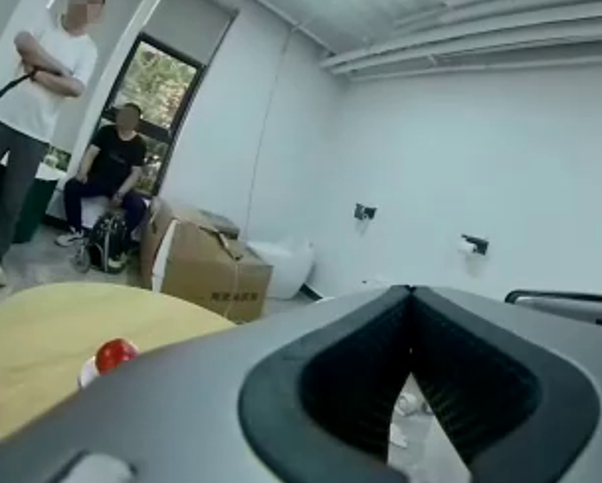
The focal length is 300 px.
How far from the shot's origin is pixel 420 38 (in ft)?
6.139

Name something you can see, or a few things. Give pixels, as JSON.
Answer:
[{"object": "apple", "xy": [115, 355]}]

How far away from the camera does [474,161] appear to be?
1.912 m

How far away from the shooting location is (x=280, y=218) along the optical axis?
3.544m

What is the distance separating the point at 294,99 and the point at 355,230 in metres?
1.669

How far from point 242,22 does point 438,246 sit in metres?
2.991

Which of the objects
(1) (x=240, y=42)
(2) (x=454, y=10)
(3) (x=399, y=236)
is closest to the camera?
(2) (x=454, y=10)

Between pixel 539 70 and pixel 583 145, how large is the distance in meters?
0.741

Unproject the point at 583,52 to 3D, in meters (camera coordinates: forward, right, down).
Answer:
(1.126, 1.882, -1.205)

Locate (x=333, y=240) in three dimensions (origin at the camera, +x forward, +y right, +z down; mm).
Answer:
(3089, 321, -5)

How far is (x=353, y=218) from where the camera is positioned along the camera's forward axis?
2.903m

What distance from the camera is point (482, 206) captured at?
184.0 cm

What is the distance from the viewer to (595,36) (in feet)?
3.154

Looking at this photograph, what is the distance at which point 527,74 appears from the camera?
5.067 ft

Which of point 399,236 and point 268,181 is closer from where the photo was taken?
point 399,236

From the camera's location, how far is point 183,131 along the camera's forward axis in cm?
291.4

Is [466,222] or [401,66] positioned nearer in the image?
[466,222]

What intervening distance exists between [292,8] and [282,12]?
129 mm
